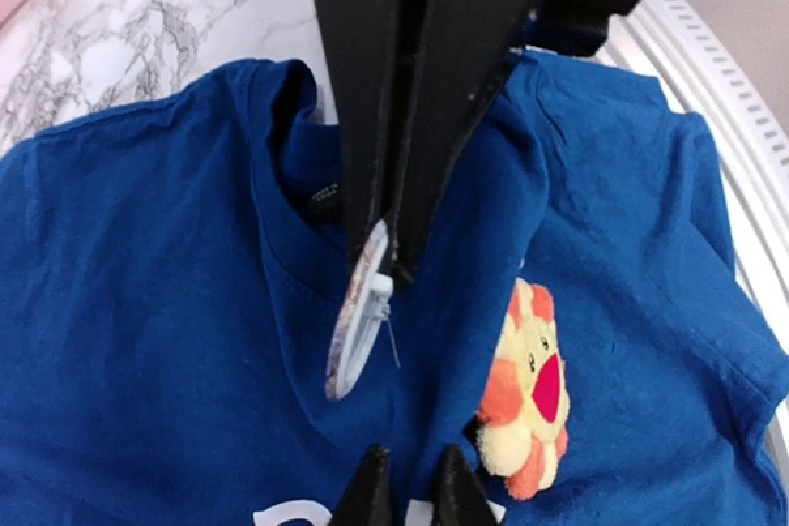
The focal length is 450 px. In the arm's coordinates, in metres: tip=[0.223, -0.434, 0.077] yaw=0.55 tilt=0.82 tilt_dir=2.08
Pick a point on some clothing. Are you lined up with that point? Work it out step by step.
Clothing: at (171, 296)
Spot straight below the gripper: (414, 465)
Error right in the image: about -0.095 m
Error up in the image: about 0.051 m
Image right, in the arm's axes = (cos(yaw), sin(yaw)) = (cos(0.55), sin(0.55)) = (0.853, 0.523)
Image up, in the arm's axes = (-sin(yaw), cos(yaw)) = (-0.523, 0.853)
Move = error right * image right + error up * image up = -0.095 * (0.853, 0.523) + 0.051 * (-0.523, 0.853) = (-0.108, -0.006) m
Goal = tip + move = (0.223, -0.434) + (-0.108, -0.006) = (0.115, -0.440) m
Length of the move = sqrt((-0.108)^2 + (-0.006)^2) = 0.108 m
Lined up (within 0.02 m)? 0.108 >= 0.02, so no
